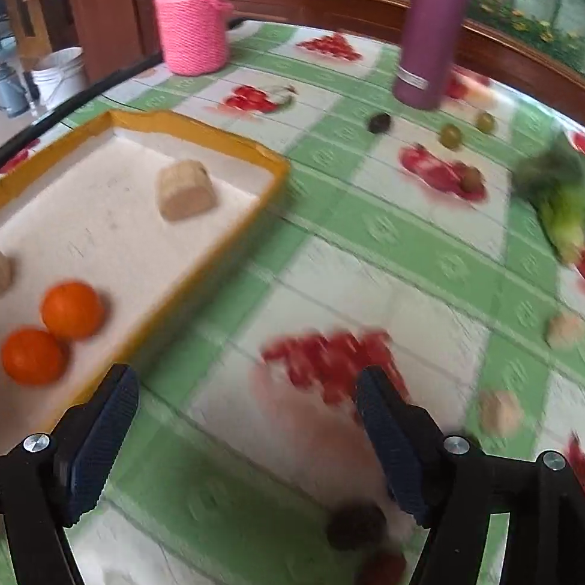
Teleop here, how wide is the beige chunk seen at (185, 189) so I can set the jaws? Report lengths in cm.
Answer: About 3.5 cm, judging by the image.
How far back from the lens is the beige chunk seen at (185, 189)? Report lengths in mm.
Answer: The camera is 223 mm from the beige chunk seen at (185, 189).
